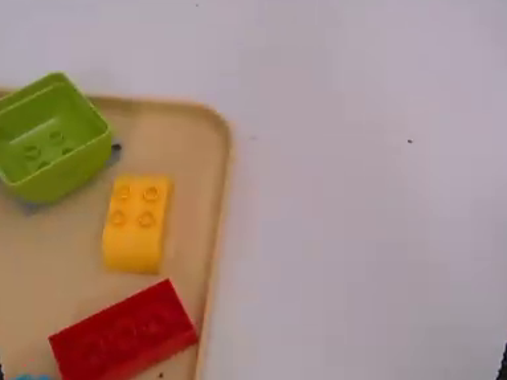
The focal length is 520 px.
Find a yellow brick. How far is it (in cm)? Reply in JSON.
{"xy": [138, 221], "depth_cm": 28.8}
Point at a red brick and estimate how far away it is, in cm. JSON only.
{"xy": [125, 340], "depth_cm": 25.0}
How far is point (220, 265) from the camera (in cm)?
30.0
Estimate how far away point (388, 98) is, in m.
0.374
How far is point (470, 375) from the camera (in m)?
0.265
